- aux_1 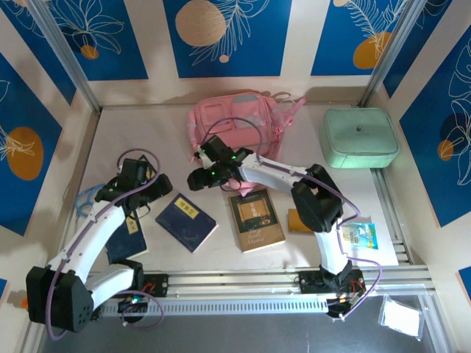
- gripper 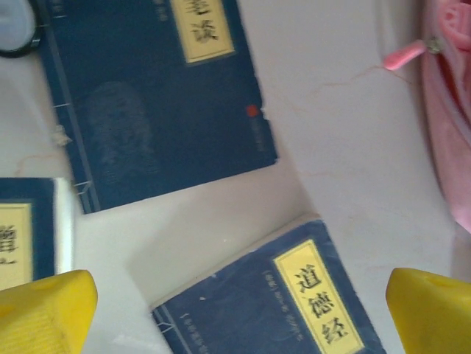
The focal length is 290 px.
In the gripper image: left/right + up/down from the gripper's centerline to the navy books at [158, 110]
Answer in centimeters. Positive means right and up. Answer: -5.1, 3.0
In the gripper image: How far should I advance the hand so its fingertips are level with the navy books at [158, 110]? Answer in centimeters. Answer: 11.3
